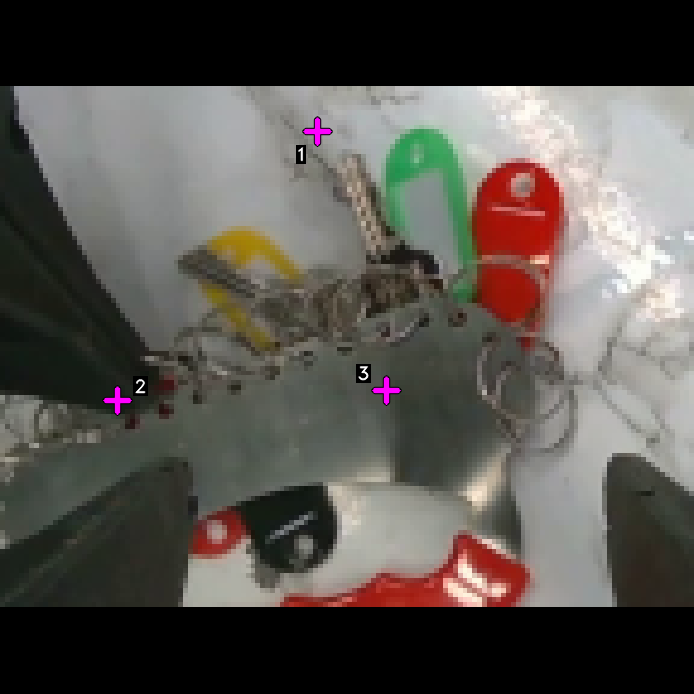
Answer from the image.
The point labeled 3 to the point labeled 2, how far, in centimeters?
6.6 cm
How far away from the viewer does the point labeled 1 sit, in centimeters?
26.2 cm
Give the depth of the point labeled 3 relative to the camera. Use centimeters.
24.0 cm
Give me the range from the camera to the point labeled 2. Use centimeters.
24.2 cm
